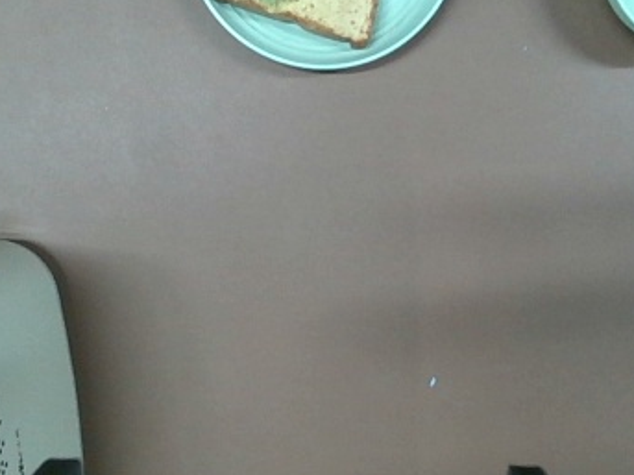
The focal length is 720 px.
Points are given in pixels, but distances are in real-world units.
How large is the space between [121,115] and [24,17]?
3.97 inches

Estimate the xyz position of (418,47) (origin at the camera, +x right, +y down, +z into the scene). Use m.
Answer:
(0.077, -0.144, 0.537)

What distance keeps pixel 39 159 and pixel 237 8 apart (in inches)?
7.46

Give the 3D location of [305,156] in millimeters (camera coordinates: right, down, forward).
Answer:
(-8, -62, 548)

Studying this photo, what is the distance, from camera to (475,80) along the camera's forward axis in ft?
1.769

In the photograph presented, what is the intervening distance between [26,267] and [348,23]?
11.36 inches

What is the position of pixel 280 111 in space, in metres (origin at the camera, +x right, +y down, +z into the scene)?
(-0.028, -0.095, 0.544)

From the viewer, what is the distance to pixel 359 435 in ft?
1.876

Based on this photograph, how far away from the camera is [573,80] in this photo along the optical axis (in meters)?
0.538

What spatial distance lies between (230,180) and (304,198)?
0.058 meters

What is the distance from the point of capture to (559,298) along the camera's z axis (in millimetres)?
557

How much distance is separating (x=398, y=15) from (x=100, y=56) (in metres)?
0.225

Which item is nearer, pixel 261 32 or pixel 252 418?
pixel 261 32

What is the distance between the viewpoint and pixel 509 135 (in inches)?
21.39

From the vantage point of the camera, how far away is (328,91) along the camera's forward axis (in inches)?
21.33

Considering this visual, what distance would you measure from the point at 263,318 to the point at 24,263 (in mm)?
178

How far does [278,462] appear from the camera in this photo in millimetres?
576

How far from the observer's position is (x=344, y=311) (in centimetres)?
56.1

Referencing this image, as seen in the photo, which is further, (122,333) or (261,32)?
(122,333)

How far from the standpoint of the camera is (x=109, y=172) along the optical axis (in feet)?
1.809
